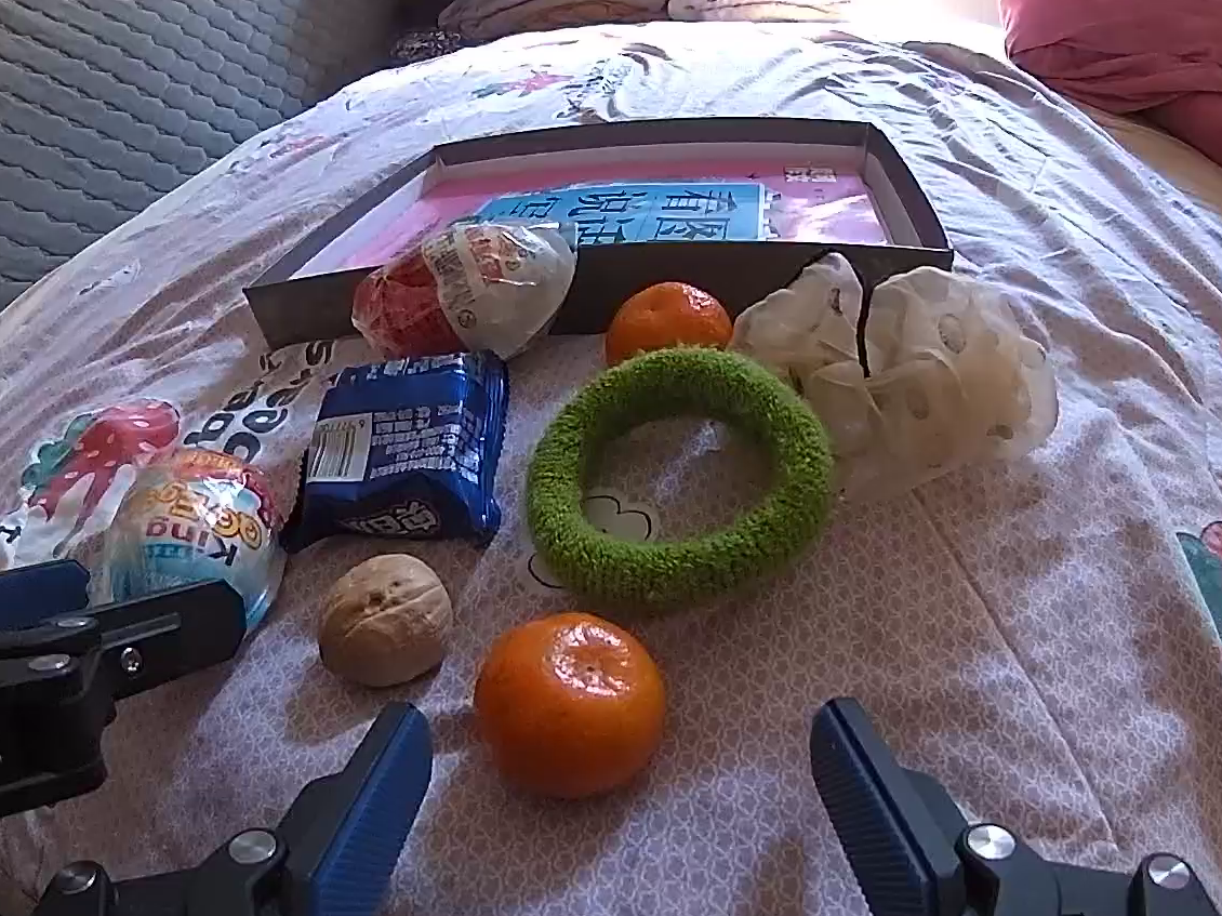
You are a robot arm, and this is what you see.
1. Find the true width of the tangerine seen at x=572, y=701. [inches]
1.5 in
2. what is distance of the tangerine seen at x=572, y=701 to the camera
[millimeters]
122 mm
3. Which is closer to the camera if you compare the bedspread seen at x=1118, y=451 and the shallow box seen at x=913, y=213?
the bedspread
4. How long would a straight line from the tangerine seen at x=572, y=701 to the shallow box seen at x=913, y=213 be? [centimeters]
26.7 cm
